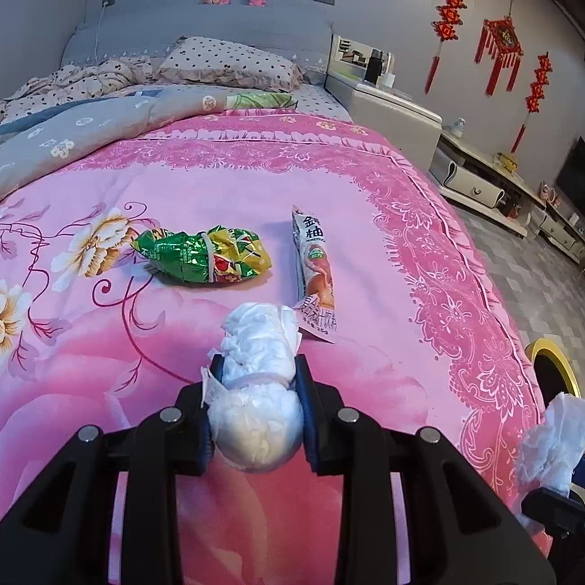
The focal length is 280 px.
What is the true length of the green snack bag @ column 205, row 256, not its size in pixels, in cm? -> It measures roughly 9.5cm.
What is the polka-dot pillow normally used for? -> Resting your head on
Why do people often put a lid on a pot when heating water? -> A lid keeps the heat in, so the water boils faster.
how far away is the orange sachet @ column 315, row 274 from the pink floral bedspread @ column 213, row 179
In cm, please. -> 20.6cm or so.
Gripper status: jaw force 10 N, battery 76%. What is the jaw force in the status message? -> The jaw force is 10 N.
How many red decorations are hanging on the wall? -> Three
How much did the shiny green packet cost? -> Can't tell from the photo
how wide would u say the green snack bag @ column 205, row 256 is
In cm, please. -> I'd estimate 4.0cm.
